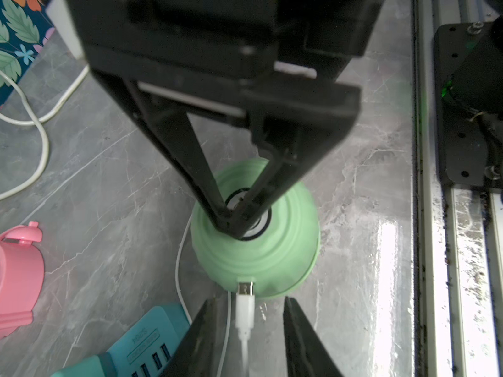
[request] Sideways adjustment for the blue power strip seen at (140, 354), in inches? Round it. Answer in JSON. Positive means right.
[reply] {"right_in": -4}
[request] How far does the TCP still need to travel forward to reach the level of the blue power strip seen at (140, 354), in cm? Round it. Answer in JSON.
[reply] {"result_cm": 4}
